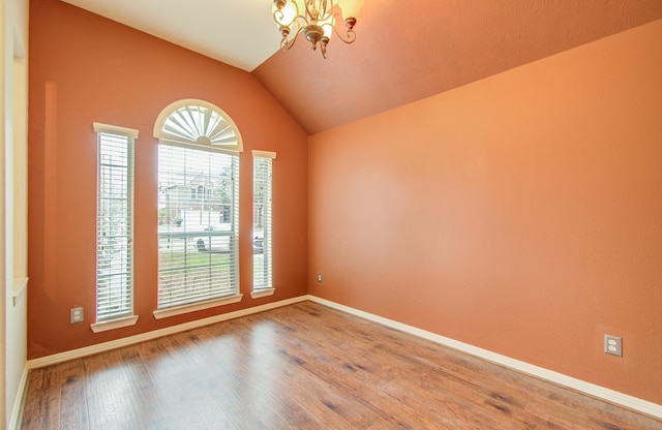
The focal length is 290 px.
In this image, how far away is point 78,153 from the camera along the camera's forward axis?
8.57 feet

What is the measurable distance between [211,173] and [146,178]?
69cm

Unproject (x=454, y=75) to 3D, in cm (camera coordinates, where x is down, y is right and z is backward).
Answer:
(-131, 117, -274)

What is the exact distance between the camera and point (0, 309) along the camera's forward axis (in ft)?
4.69

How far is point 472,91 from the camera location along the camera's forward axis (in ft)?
8.97

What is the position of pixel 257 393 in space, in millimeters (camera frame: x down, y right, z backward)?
(1301, -539, -2115)

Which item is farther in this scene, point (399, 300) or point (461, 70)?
point (399, 300)

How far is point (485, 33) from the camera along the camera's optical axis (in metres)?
2.33

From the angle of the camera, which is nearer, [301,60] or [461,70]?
[461,70]

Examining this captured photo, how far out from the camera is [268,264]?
158 inches

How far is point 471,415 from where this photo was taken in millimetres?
1876

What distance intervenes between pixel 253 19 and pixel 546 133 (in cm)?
279

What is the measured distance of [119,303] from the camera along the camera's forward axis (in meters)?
2.84

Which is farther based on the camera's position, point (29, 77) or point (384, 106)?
point (384, 106)

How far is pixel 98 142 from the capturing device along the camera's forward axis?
8.91 feet

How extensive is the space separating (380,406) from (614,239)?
2.02 m

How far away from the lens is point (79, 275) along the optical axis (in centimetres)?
262

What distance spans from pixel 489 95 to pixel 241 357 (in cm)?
328

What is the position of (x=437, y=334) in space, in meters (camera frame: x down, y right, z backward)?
(1.23, 1.09, -2.97)

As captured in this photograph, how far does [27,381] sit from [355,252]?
3.19 m

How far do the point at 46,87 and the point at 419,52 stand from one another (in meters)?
3.28
